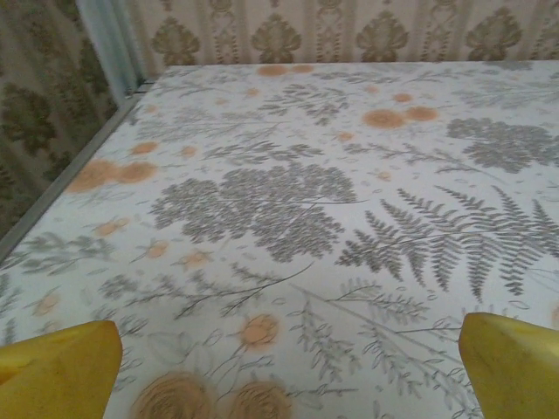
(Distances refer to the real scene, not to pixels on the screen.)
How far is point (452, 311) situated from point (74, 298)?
0.220 meters

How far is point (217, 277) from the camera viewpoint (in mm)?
211

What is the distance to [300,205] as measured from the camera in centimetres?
25.5

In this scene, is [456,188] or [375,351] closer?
[375,351]

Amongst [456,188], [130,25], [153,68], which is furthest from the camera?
[153,68]

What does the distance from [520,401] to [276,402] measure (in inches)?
4.41

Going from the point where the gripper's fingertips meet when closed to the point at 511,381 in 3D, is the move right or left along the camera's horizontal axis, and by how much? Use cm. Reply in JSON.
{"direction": "right", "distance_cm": 4.9}

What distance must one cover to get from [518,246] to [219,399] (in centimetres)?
20.2

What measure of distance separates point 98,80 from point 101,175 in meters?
0.232

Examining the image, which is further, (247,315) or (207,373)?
(247,315)

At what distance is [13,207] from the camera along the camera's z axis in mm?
326

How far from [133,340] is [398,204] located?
195mm

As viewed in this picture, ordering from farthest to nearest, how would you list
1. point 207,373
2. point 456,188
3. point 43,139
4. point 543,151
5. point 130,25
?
point 130,25
point 43,139
point 543,151
point 456,188
point 207,373

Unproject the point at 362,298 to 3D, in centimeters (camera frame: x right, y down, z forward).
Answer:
(4.6, 5.1, 19.5)

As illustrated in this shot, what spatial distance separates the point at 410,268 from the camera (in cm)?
20.9

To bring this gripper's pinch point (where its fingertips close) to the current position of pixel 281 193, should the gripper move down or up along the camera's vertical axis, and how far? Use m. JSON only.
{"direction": "up", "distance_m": 0.047}

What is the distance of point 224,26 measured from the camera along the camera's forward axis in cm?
45.7

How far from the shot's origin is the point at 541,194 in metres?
0.252

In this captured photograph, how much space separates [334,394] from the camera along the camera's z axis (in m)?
0.159

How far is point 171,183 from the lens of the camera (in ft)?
0.924

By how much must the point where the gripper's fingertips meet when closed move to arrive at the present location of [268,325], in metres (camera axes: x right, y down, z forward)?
(-0.009, 0.029, 0.092)

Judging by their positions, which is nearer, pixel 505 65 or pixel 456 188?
pixel 456 188

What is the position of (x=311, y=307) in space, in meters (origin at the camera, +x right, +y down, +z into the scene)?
(0.016, 0.055, 0.193)

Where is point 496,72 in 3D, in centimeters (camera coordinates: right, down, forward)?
(26.5, -17.1, 41.7)

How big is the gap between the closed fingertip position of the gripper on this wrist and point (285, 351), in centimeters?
9.0

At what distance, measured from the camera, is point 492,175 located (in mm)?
271

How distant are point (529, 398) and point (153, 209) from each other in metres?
0.245
